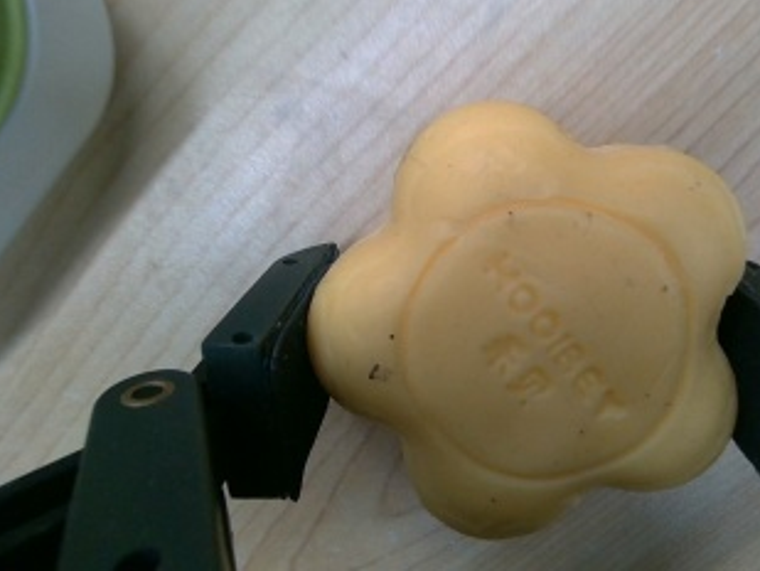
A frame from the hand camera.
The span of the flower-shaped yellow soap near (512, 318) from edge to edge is 0.056 meters.
